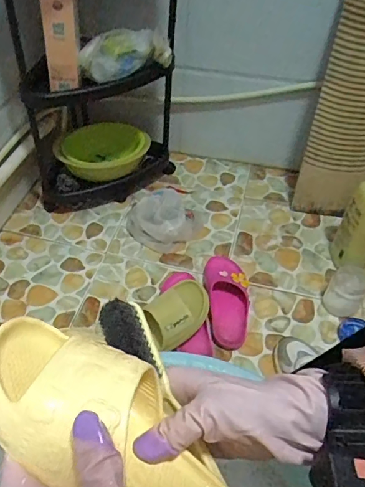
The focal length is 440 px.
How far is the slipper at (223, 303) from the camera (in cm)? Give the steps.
Edge pixels: (221, 255), (235, 350)
Real size across the view ≈ 21.4 cm
Size in pixels = √((235 - 221)² + (350 - 255)²) = 96 px
Distance = focal length · real size / size in pixels = 440 · 21.4 / 96 = 98.1 cm
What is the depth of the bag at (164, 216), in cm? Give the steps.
Edge pixels: (135, 239), (186, 196)
Real size across the view ≈ 17.5 cm
Size in pixels = √((186 - 135)² + (239 - 196)²) = 67 px
Distance = focal length · real size / size in pixels = 440 · 17.5 / 67 = 114.9 cm
